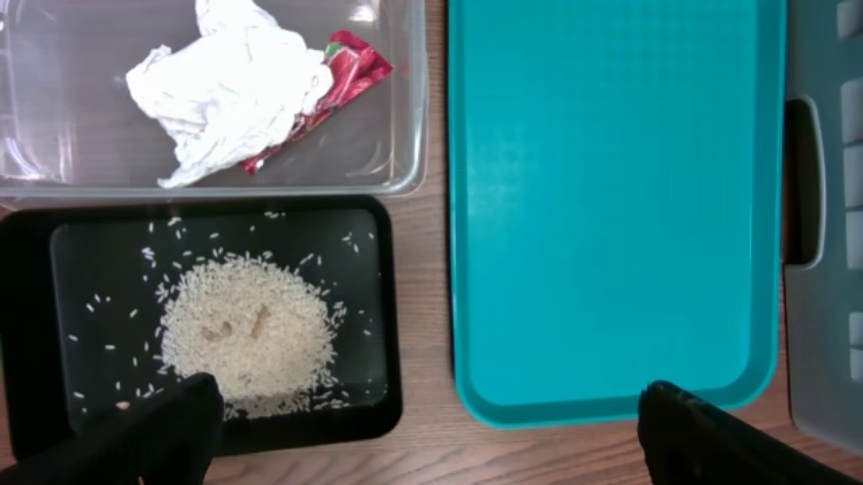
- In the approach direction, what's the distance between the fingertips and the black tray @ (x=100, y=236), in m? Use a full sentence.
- In the gripper's forward direction, the gap from the tips to the black tray @ (x=100, y=236) measures 0.230m.
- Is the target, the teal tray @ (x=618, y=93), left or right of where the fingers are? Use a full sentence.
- In the photo, the teal tray @ (x=618, y=93) is found to the right of the gripper.
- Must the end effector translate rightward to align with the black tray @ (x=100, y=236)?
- No.
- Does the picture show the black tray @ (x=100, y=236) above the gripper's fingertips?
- Yes.
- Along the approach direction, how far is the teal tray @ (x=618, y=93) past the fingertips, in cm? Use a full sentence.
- The fingertips would draw even with the teal tray @ (x=618, y=93) after a forward move of 33.0cm.
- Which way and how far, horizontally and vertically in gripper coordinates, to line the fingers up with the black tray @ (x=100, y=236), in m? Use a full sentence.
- The sideways and vertical offset from the gripper's axis to the black tray @ (x=100, y=236) is 0.255m left and 0.069m down.
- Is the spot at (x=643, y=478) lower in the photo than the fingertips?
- Yes.
